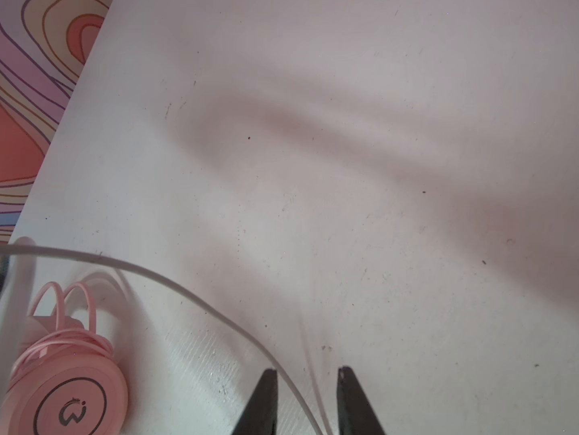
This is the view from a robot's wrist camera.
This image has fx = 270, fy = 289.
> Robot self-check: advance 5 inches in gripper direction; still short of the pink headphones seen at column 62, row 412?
No
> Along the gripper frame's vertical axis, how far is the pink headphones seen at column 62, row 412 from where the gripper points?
6.2 inches down
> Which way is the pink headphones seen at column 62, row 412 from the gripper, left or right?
left
